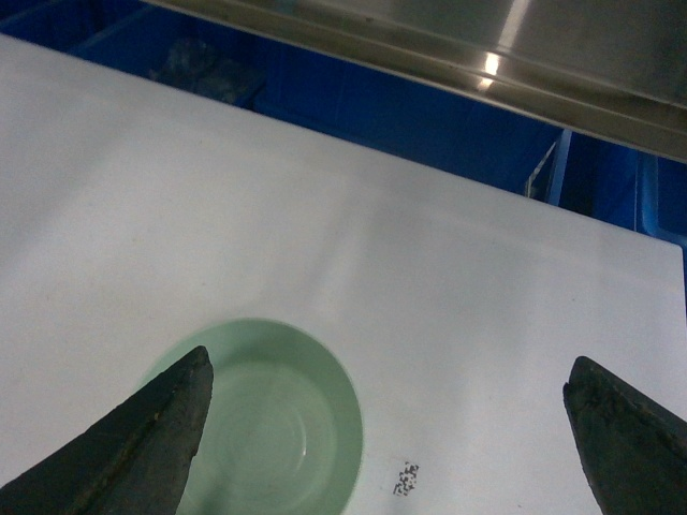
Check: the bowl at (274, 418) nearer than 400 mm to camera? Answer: Yes
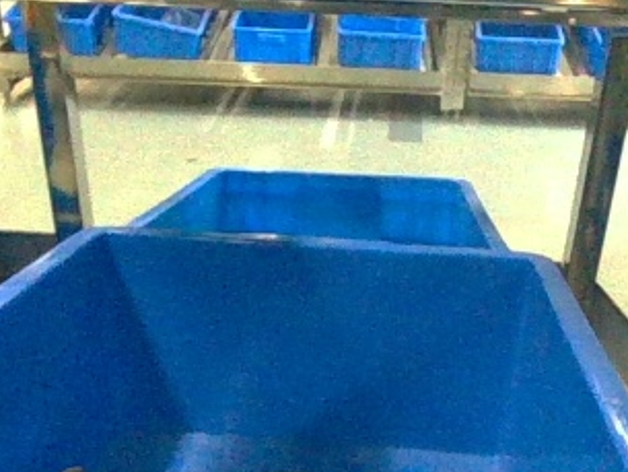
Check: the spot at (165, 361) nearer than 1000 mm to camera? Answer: Yes
